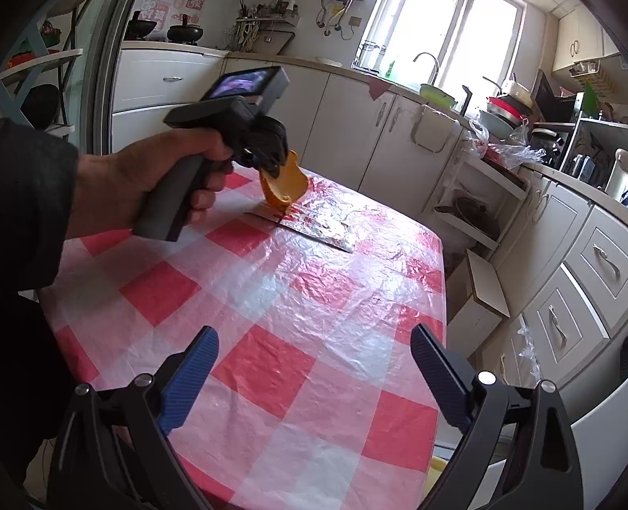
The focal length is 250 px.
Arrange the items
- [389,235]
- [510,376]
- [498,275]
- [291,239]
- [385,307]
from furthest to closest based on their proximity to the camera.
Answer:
1. [498,275]
2. [510,376]
3. [389,235]
4. [291,239]
5. [385,307]

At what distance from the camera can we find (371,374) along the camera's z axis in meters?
0.17

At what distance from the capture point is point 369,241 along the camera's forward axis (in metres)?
0.34

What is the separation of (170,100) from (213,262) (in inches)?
54.86

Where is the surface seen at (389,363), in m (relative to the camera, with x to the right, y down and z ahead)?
(0.063, 0.090, 0.185)

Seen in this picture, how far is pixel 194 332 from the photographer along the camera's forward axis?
0.16 metres

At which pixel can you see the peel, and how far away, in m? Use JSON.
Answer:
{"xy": [285, 184], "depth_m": 0.334}

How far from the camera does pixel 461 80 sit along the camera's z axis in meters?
1.14

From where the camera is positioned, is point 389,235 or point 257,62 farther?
point 257,62

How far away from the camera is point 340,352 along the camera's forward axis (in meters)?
0.18

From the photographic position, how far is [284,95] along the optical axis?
3.938 ft

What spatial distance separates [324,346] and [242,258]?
11.9cm

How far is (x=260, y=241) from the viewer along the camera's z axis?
27.1 cm

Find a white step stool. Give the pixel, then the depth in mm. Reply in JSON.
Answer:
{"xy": [482, 301], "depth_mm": 654}

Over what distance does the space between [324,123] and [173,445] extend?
1.39 metres

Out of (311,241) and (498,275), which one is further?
(498,275)

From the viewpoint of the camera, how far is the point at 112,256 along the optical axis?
0.18 metres

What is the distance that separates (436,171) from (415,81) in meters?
0.85

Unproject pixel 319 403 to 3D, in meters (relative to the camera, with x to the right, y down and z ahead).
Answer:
(0.004, 0.098, 0.143)
